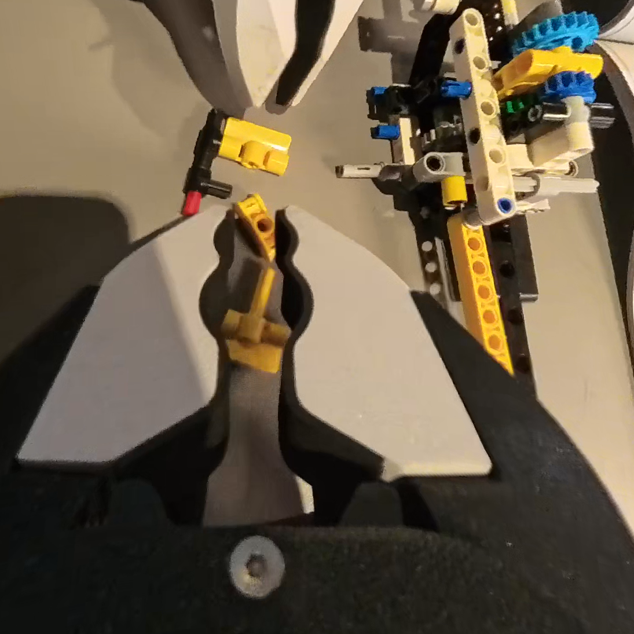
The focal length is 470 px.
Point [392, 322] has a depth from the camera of 92 millimetres.
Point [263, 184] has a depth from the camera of 161 millimetres.
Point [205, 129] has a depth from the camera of 150 millimetres.
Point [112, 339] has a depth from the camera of 80 millimetres.
